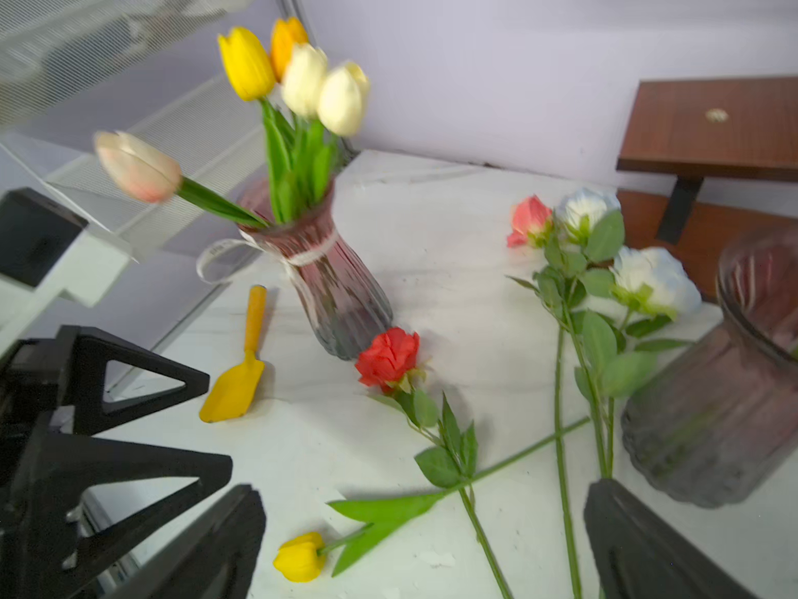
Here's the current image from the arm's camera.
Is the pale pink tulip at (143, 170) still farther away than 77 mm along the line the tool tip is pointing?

Yes.

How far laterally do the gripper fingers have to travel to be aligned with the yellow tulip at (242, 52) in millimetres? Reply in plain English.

Should be 137 mm left.

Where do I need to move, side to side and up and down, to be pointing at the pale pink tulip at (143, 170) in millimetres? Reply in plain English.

I'd say 185 mm left and 59 mm up.

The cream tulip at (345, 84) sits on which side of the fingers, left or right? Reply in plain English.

From what I can see, left.

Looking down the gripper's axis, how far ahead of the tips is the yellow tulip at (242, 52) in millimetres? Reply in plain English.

248 mm or so.

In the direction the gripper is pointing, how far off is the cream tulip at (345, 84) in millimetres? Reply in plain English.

206 mm.

